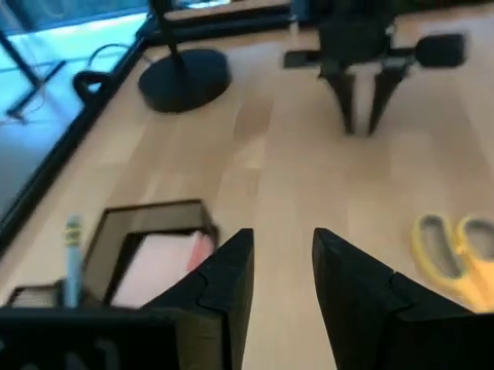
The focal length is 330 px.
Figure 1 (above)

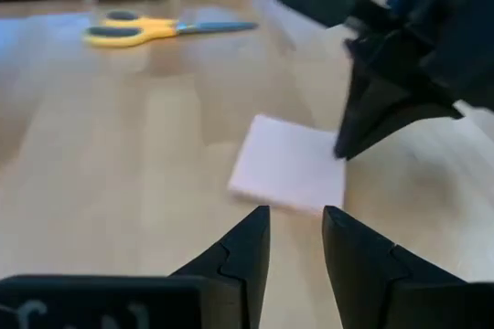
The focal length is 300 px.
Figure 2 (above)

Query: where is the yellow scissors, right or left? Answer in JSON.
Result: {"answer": "left"}
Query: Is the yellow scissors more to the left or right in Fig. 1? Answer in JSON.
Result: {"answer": "right"}
